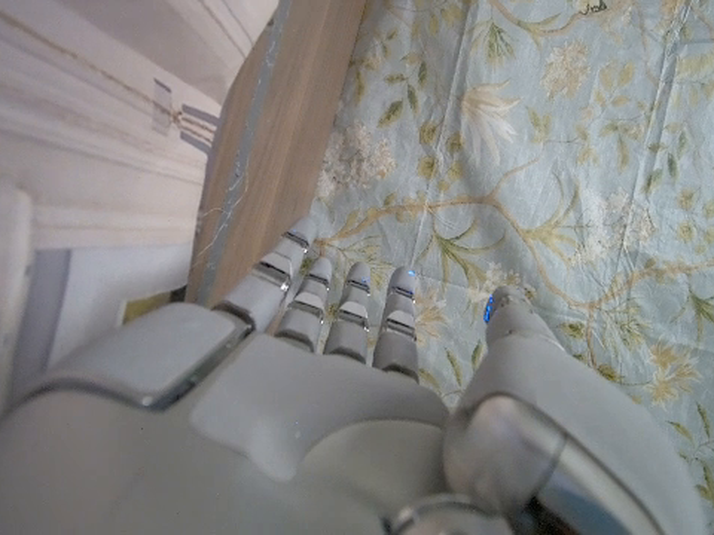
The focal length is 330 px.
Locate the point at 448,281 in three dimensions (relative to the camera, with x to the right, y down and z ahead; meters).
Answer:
(0.145, 0.021, 0.510)

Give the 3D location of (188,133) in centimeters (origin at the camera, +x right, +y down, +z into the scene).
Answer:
(-7.6, -5.6, 15.7)

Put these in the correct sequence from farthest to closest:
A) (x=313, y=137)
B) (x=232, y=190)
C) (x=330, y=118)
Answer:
1. (x=330, y=118)
2. (x=313, y=137)
3. (x=232, y=190)

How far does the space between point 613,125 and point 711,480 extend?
0.56m

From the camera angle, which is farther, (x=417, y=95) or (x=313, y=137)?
(x=417, y=95)

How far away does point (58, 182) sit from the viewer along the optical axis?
0.343ft

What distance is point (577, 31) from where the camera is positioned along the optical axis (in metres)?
0.51

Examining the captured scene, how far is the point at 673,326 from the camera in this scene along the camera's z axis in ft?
1.66

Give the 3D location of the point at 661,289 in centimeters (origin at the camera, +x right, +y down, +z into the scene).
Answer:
(49.3, 3.3, 50.5)

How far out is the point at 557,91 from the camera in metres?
0.51

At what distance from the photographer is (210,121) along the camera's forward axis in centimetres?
17.3

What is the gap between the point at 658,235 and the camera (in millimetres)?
505

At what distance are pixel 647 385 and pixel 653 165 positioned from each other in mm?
328

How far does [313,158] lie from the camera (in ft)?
1.47

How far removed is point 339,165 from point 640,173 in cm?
47.9

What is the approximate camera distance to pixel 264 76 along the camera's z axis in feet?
0.82

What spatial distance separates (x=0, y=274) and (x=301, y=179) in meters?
0.34

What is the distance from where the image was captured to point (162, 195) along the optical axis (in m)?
0.15

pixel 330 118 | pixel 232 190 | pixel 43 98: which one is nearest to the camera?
pixel 43 98

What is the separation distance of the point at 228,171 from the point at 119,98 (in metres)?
0.11

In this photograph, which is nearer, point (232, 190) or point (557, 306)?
point (232, 190)

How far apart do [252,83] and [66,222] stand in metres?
0.16

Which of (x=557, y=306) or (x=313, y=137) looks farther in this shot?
(x=557, y=306)
